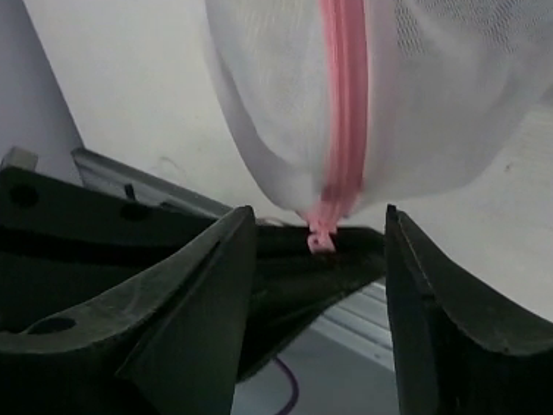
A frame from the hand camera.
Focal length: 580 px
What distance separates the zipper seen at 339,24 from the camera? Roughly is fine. 0.12 metres
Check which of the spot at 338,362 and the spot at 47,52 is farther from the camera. the spot at 47,52
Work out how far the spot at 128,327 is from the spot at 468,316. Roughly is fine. 0.04 metres
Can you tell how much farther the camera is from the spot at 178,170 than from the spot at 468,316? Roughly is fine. 0.49 metres
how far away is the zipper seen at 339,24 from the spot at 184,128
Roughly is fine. 0.41 metres
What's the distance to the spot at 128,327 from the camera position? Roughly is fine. 0.08 metres
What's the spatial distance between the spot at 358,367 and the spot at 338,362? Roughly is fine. 0.02 metres
